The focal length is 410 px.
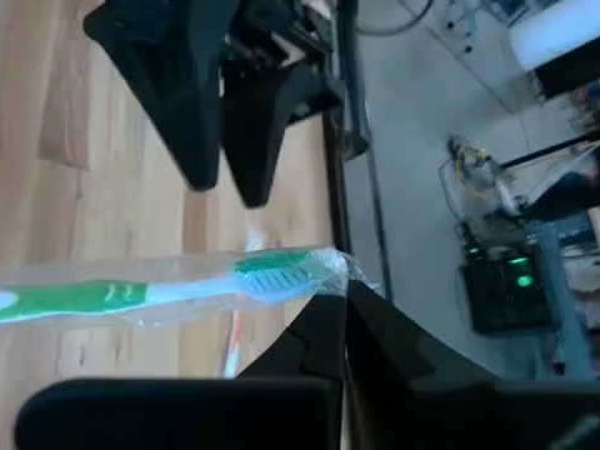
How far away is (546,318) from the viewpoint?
97.29 inches

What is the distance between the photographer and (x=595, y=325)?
2833 millimetres

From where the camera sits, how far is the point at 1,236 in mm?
297

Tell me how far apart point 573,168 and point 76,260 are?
3.717 metres

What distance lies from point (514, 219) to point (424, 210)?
1.202 meters

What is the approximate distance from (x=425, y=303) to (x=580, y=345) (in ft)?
3.311

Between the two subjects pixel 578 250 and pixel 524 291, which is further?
pixel 578 250

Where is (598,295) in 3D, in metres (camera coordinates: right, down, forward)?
(2.114, 0.501, 2.824)

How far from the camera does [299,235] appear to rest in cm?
52.0

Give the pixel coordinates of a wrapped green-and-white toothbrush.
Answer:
(94, 300)

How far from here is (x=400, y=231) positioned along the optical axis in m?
2.434

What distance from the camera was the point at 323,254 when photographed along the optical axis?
10.2 centimetres

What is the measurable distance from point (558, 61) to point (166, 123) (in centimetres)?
534.0

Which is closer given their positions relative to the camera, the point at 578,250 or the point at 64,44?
the point at 64,44

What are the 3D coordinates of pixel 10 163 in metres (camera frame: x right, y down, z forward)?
(-0.223, -0.048, 0.314)

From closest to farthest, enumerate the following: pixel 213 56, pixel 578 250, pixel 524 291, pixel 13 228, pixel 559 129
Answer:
1. pixel 213 56
2. pixel 13 228
3. pixel 524 291
4. pixel 578 250
5. pixel 559 129

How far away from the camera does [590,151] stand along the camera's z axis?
122.08 inches

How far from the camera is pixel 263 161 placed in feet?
0.609
